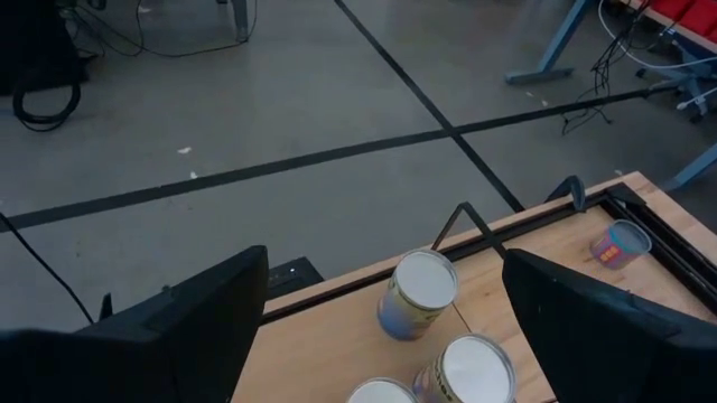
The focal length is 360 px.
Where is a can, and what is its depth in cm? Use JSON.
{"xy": [421, 291], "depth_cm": 36.5}
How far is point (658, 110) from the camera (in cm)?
287.5
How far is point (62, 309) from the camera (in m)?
1.198
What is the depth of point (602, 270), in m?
0.609
